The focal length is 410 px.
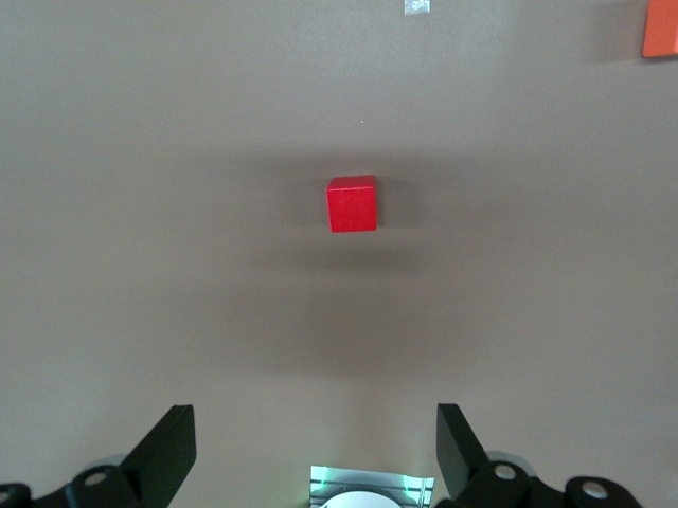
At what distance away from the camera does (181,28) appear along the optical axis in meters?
0.412

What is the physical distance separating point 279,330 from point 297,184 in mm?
201

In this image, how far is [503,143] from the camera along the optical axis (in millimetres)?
436

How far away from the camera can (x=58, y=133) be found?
46.4 cm

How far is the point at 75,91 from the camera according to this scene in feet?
1.457

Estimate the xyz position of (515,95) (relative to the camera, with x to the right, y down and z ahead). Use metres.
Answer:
(0.177, -0.166, 0.416)

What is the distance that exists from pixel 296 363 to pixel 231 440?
19.0 cm

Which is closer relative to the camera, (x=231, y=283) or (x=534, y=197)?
(x=534, y=197)

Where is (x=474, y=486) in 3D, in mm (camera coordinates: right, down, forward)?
(33, 57, 102)

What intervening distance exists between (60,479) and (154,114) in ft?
2.178

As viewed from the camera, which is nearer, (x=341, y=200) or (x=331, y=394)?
(x=341, y=200)

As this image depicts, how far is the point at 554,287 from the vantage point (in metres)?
0.498

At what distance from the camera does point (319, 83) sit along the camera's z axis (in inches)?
16.71

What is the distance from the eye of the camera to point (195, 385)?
59.9 cm

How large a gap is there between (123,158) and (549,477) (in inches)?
29.33

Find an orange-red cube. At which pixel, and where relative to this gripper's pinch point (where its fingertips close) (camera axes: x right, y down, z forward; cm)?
(661, 28), offset (29.6, -26.9, 20.2)

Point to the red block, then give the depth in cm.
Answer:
(351, 204), 42.5 cm

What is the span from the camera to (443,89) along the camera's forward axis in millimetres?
419
